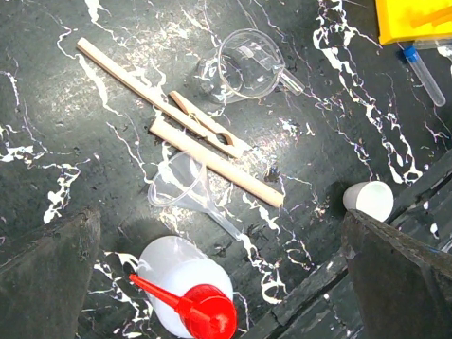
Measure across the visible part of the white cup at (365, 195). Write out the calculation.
Actual size ≈ 4.9 cm
Edges: (347, 189), (392, 205)
Apparent size = √((392 − 347)² + (205 − 189)²) = 48 px
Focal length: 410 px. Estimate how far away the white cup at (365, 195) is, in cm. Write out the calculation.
Distance from the camera = focal length × actual size ÷ apparent size = 410 × 4.9 ÷ 48 = 41.9 cm
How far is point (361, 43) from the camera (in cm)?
45.8
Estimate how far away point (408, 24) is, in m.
0.450
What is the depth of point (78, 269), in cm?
12.9
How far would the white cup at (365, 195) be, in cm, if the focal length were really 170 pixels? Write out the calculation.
Distance from the camera = focal length × actual size ÷ apparent size = 170 × 4.9 ÷ 48 = 17.4 cm
